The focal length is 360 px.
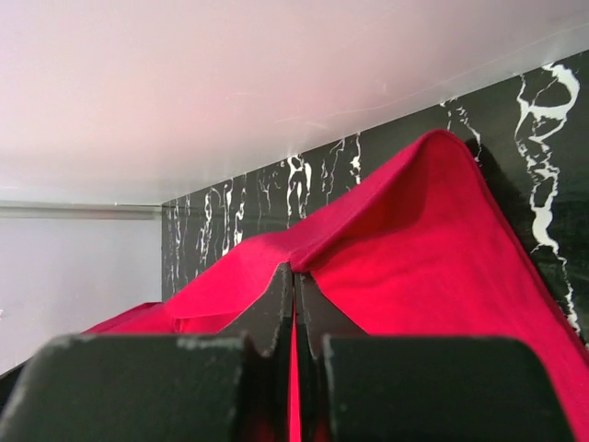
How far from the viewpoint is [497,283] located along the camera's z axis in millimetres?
190

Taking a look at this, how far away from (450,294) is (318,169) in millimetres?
160

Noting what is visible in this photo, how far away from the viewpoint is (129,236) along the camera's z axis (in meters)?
0.774

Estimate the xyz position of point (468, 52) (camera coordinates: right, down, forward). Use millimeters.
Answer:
(80, -81, 167)

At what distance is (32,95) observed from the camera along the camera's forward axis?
20.3 centimetres

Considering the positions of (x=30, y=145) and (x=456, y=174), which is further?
(x=30, y=145)

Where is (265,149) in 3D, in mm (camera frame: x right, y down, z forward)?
(-30, -70, 334)

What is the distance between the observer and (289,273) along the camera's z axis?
0.130m

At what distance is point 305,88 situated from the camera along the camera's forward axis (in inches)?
7.99

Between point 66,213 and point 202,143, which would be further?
point 66,213

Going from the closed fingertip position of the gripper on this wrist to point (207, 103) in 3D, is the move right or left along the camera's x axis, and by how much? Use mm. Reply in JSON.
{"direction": "left", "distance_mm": 54}

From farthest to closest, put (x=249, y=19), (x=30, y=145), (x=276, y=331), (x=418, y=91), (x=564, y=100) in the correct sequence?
(x=30, y=145) > (x=418, y=91) > (x=564, y=100) > (x=249, y=19) > (x=276, y=331)

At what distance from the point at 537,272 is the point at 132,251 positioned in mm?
767

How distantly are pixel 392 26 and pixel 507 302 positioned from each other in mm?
146

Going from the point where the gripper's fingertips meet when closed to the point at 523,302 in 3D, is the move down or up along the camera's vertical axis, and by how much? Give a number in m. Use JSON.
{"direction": "down", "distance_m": 0.020}

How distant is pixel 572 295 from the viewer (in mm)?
165

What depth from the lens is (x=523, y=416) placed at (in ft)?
0.096

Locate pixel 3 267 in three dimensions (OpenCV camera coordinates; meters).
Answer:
(-0.540, 0.078, 0.652)

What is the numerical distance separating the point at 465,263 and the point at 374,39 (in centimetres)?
13.0

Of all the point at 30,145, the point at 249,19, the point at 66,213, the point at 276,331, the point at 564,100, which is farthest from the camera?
the point at 66,213

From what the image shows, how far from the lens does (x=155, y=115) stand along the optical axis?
23.9cm

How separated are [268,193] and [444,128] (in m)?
0.215

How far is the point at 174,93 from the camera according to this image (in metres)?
0.206

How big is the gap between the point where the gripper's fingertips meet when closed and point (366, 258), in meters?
0.107

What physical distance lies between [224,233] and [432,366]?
47.5cm

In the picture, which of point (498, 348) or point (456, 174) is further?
point (456, 174)

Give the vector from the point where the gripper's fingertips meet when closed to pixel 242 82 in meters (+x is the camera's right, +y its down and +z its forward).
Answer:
(-0.028, -0.096, 0.045)
